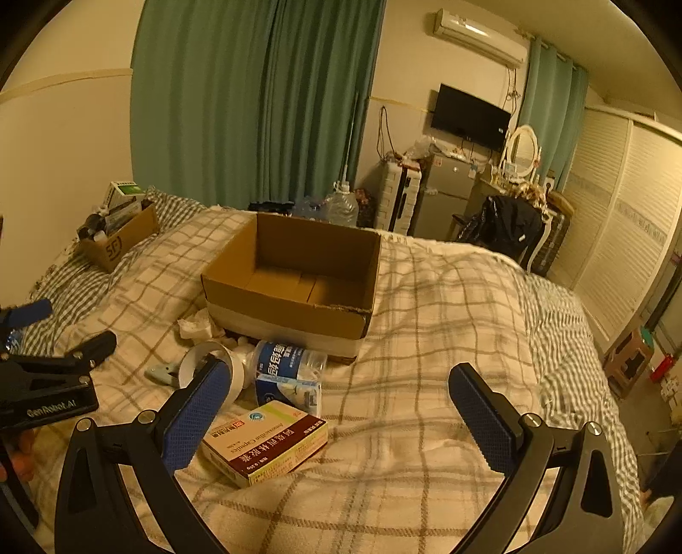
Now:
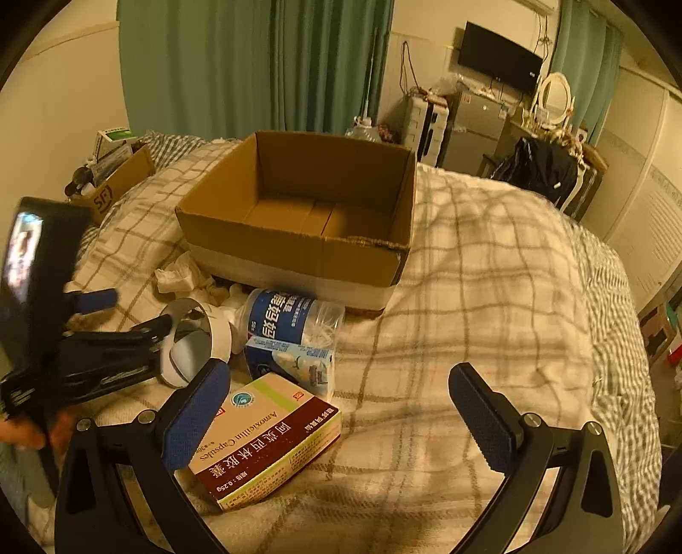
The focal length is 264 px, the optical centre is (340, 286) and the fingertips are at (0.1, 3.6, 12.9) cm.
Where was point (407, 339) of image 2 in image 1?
[374, 377]
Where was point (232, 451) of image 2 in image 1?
[254, 446]
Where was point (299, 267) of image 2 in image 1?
[294, 325]
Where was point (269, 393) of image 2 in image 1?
[275, 413]
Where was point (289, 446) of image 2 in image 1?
[294, 442]
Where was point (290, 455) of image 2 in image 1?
[294, 448]
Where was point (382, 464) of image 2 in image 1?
[359, 455]
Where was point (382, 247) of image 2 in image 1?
[353, 312]
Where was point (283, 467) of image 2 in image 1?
[290, 457]
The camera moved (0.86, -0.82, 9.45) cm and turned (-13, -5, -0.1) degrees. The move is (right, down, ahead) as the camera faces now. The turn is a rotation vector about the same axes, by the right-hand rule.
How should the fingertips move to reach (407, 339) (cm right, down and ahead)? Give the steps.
In image 1: (374, 377)
Lens distortion: too large to triangulate
Estimated depth ≈ 25.4 cm
Right of the camera ≈ 6.6 cm
Down from the camera ≈ 5.3 cm
Offset = (right, down, depth) - fingertips = (6.6, 5.3, 25.4) - (0.1, 3.6, 12.9) = (6.5, 1.7, 12.5) cm
Would closing now pinch that exact spot? no
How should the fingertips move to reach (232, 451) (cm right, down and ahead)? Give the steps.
In image 1: (254, 446)
Lens distortion: large, but it has little effect on this depth
Corrected for the turn = (254, 446) rotated by (13, 5, 0.1) degrees = (286, 370)
Disparity in y = 370 - 451 = -81 px
Pixels from centre = 370 - 286 = 84 px
Depth = (focal length * move down - pixels from centre * move ahead) / disparity = (264 * (-0.82) - 84 * 9.45) / (-81) = (-216.48 - 793.8) / (-81) = -1010.28 / (-81) = 12.5 cm
Right of the camera ≈ -6.5 cm
Down from the camera ≈ 9.9 cm
Offset = (right, down, depth) - fingertips = (-6.5, 9.9, 12.5) - (0.1, 3.6, 12.9) = (-6.6, 6.3, -0.4) cm
Would closing now pinch that exact spot? no
